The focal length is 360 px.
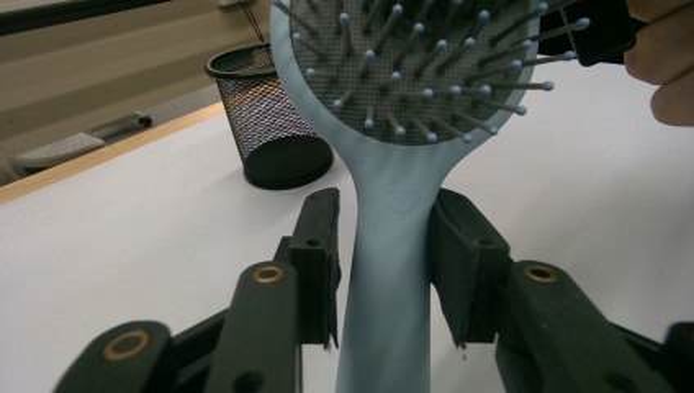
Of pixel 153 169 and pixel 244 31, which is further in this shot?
pixel 244 31

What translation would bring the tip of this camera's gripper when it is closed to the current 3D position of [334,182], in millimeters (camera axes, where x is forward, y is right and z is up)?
(190, -21, 19)

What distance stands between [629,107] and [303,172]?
325mm

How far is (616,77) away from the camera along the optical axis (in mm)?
403

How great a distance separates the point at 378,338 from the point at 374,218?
0.097ft

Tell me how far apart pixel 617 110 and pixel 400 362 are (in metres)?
0.38

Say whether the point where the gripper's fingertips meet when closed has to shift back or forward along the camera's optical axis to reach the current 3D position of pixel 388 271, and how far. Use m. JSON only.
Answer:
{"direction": "back", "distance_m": 0.024}

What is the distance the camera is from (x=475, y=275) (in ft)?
0.24

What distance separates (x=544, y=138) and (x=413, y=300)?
29.2cm

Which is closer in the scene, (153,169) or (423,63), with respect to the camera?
(423,63)

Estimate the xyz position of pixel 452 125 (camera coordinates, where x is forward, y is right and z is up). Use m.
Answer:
(0.089, 0.026, 0.018)

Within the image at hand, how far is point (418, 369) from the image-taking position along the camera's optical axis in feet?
0.29

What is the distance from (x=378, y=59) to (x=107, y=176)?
36.3 cm

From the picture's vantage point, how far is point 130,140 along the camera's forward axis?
454mm

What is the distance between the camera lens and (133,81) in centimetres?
125.6

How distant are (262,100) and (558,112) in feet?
0.96

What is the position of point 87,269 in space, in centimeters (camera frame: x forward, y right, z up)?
(25.0, -18.5, -5.2)

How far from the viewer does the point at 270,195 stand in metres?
0.30

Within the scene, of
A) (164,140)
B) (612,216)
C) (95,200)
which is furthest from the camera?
(164,140)

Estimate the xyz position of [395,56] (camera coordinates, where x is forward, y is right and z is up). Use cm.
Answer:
(8.6, 1.2, 3.4)

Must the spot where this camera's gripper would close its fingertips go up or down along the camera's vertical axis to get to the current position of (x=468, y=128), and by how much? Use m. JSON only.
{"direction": "up", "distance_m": 0.024}

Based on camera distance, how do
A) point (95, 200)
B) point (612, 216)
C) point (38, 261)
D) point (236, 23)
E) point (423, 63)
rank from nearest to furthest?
point (423, 63), point (612, 216), point (38, 261), point (95, 200), point (236, 23)

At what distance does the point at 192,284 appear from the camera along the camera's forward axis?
0.23 metres

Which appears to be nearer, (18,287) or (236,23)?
(18,287)

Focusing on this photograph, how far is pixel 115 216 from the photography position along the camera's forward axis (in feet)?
0.97

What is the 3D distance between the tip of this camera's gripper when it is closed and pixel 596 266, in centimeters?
16.6

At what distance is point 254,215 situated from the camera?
0.913 ft
